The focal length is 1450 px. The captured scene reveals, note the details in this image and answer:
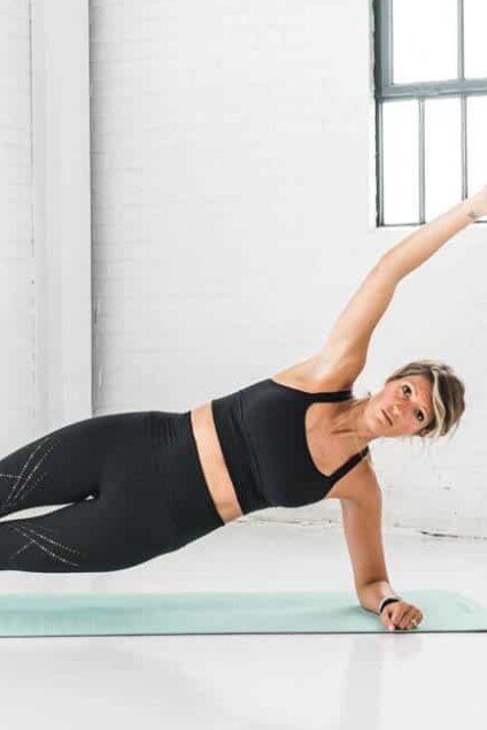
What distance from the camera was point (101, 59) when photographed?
6.77 m

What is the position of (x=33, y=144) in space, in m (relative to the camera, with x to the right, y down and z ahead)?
(-0.96, -1.01, 6.60)

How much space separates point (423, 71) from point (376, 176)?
477 millimetres

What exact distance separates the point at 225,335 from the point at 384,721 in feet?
12.3

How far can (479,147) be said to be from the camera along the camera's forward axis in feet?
19.7

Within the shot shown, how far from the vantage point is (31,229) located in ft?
21.7

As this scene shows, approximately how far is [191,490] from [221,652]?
15.8 inches

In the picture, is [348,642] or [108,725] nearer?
[108,725]

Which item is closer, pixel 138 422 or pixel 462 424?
pixel 138 422

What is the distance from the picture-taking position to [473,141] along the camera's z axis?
6020mm

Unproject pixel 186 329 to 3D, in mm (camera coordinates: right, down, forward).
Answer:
(-258, -162, 6551)

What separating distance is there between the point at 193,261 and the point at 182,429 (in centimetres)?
295

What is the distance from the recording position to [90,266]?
6.74 meters

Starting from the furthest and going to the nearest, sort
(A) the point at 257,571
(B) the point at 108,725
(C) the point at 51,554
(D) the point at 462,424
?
(D) the point at 462,424 > (A) the point at 257,571 > (C) the point at 51,554 > (B) the point at 108,725

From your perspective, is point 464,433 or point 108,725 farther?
point 464,433

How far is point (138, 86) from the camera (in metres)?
6.67

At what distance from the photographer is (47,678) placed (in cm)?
322

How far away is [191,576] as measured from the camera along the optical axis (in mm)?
4783

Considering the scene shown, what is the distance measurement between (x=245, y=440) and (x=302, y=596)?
898 mm

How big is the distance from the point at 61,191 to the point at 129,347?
778mm

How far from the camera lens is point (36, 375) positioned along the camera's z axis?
6.62 metres

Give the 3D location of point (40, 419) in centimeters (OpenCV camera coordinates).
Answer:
(-93, 25, 662)

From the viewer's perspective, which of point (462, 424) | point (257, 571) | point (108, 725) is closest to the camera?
point (108, 725)
